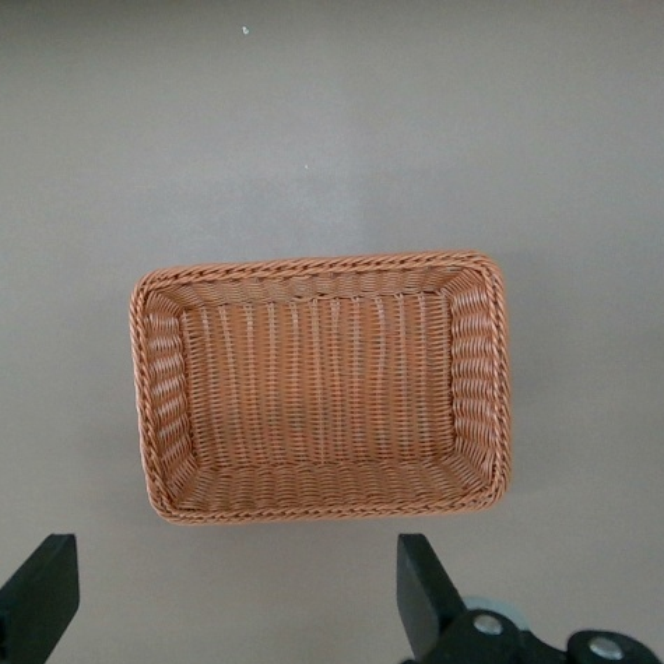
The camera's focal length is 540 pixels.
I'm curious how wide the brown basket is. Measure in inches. Maybe 9 in.
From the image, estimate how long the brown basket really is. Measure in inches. I'd guess 13 in.
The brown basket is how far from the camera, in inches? Somewhere near 22 in.
